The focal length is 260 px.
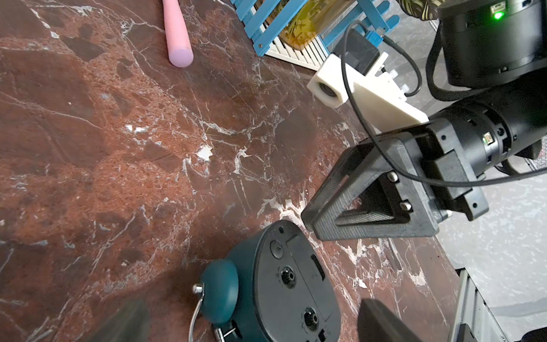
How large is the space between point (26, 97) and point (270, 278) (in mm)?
196

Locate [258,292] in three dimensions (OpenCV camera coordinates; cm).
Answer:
(-1.0, 6.9, 15.9)

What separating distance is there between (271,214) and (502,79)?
20.9 centimetres

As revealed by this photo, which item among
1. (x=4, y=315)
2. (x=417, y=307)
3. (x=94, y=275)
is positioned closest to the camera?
(x=4, y=315)

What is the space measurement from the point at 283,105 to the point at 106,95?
26.0cm

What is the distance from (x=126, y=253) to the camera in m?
0.164

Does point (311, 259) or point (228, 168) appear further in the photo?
point (228, 168)

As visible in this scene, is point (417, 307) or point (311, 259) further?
point (417, 307)

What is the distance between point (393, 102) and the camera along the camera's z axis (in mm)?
202

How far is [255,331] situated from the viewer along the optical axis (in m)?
0.154

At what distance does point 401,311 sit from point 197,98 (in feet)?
1.228

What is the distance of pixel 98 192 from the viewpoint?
16.7 centimetres

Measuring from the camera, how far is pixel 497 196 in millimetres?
629

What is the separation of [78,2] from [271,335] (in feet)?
0.984

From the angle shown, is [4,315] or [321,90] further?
[321,90]

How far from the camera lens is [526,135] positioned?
0.685ft

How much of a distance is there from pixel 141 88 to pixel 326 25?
0.386m

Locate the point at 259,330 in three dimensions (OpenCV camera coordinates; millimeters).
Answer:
(-9, 86, 153)

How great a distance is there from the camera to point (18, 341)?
11.5 centimetres

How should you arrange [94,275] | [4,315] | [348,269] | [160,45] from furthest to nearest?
1. [348,269]
2. [160,45]
3. [94,275]
4. [4,315]

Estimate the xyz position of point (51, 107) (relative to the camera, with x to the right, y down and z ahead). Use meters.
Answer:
(-0.155, -0.042, 0.168)

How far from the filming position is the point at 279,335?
0.156m

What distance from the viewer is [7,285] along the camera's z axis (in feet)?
0.392
